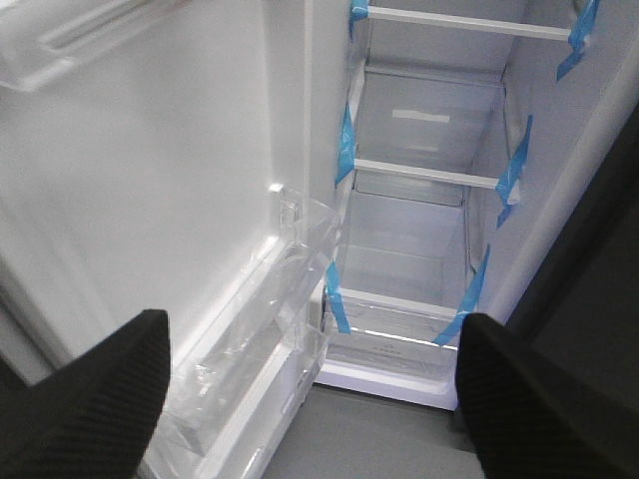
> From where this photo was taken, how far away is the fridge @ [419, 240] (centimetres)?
Somewhere near 123.2 centimetres.
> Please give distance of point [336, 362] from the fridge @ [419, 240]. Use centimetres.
Roughly 36.3 centimetres.
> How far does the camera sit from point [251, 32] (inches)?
It's roughly 14.8 inches from the lens.
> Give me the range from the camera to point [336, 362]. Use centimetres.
That's 111.7 centimetres.
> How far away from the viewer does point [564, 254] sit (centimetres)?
The camera is 64.0 centimetres from point [564, 254].
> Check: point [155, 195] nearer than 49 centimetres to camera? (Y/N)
Y.
